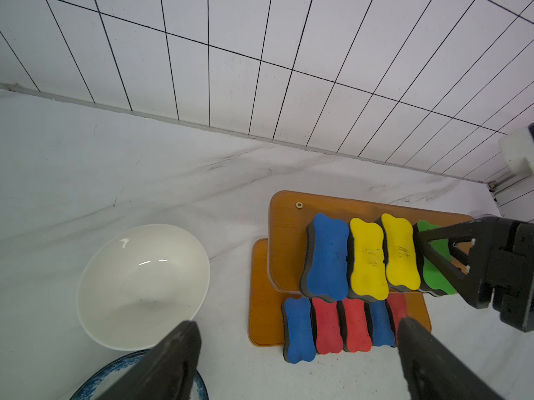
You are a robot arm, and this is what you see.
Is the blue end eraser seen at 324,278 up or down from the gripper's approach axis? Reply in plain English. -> To aim directly at the blue end eraser seen at 324,278, the end effector must shift, in its own frame, down.
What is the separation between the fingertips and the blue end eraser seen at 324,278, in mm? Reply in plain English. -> The distance separating the blue end eraser seen at 324,278 from the fingertips is 94 mm.
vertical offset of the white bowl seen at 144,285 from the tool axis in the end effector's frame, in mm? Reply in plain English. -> For the arm to point straight at the white bowl seen at 144,285, its up/down shift in the end effector's frame is 119 mm down.
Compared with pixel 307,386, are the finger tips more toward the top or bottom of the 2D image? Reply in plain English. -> The finger tips are closer to the top edge than pixel 307,386.
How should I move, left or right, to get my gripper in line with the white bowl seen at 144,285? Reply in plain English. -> To reach the white bowl seen at 144,285, the hand has to go left.
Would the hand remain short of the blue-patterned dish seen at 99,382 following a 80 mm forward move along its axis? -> no
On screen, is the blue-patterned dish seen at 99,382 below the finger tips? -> Yes.
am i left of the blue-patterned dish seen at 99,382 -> no
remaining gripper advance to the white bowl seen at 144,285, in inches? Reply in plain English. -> Ignoring sideways offset, the white bowl seen at 144,285 is ahead of the fingertips along the tool axis by 5.4 in.
